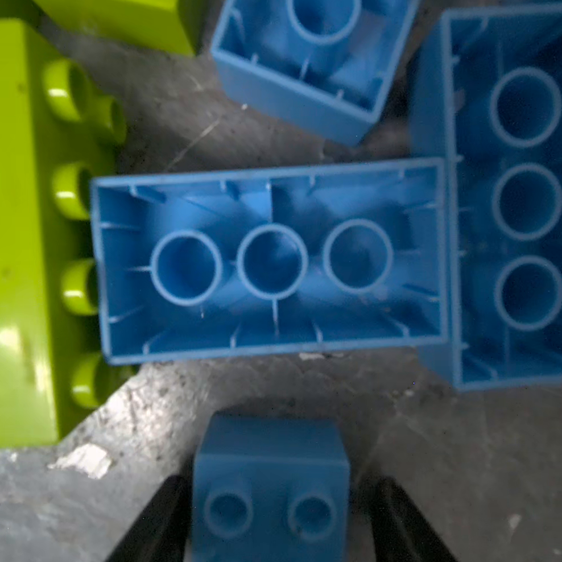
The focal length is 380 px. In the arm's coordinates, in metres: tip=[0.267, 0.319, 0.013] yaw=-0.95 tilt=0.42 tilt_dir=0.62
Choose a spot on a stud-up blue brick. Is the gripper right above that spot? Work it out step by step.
Stud-up blue brick: at (271, 524)
Going straight down, the gripper lands at: (278, 493)
Gap right in the image ≈ -0.002 m
Gap up in the image ≈ 0.005 m (as if seen from straight overhead; perspective puts the point's pixel below the landing spot)
Image right, in the arm's axes = (cos(yaw), sin(yaw)) = (cos(-0.95), sin(-0.95)) = (0.582, -0.813)
Image up, in the arm's axes = (-sin(yaw), cos(yaw)) = (0.813, 0.582)
Move = gap right × image right + gap up × image up = -0.002 × (0.582, -0.813) + 0.005 × (0.813, 0.582) = (0.003, 0.005) m
New position = tip + move = (0.267, 0.319) + (0.003, 0.005) = (0.270, 0.324) m
Length of the move = √(0.003² + 0.005²) = 0.006 m
Lined up (within 0.02 m)? 0.006 < 0.02, so yes
